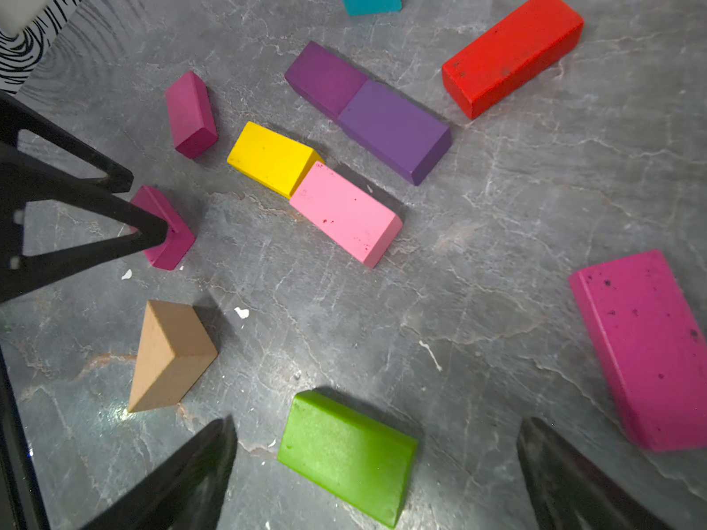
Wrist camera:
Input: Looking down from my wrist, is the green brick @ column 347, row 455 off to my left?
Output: Yes.
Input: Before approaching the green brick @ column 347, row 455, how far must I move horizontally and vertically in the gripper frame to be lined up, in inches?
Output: Left by 0.5 in / down by 1.6 in.
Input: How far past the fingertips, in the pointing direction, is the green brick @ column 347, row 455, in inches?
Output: 0.7 in.
